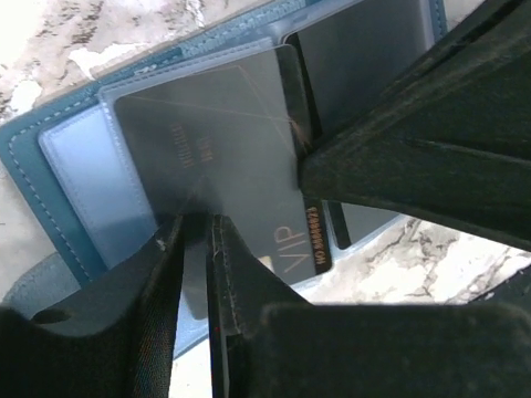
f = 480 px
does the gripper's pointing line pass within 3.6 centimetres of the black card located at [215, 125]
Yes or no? Yes
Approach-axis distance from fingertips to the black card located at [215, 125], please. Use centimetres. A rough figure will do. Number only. 2
